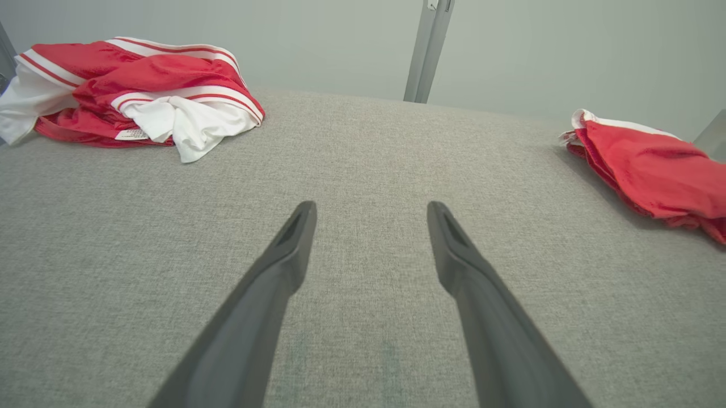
Guess how far pixel x=354, y=250 is from the lens.
0.192 m
What is the depth value of pixel x=233, y=66?
0.308 m
I'd like the distance from the camera to pixel x=256, y=188.
0.226 m
distance from camera to pixel x=414, y=233?
0.209 m
Checking: how far is pixel x=595, y=162 from my camera right now?
0.281 m
I need the depth offset of pixel x=409, y=52 relative to pixel x=617, y=393, please.
0.528 m
